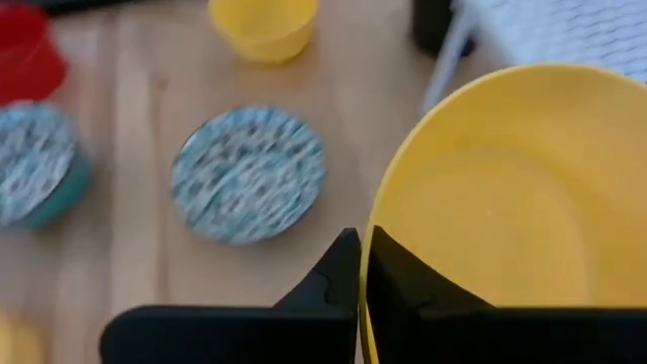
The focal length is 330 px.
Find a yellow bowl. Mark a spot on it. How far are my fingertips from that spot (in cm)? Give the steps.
Where the fingertips would meet: pixel (357, 240), depth ≈ 10.9 cm
Yellow bowl: pixel (266, 26), depth ≈ 39.5 cm
Forward = object depth - fingertip depth = 39.5 - 10.9 = 28.6 cm
Right of the fingertips ≈ -8.2 cm
Down from the fingertips ≈ -20.9 cm
Distance = √(forward² + right² + down²) = √(28.6² + (-8.2)² + (-20.9)²) = 36.4 cm
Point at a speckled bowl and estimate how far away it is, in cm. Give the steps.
Pixel: (43, 160)
Edges: (45, 103), (45, 224)
Apparent size = 224 - 103 = 121 px
True size ≈ 11.2 cm
Depth = focal length × true size / apparent size = 330 × 11.2 / 121 = 30.5 cm
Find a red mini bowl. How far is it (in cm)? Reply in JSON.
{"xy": [32, 65], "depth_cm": 34.3}
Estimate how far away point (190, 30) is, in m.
0.409
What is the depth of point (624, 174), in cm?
12.6
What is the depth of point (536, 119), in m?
0.126
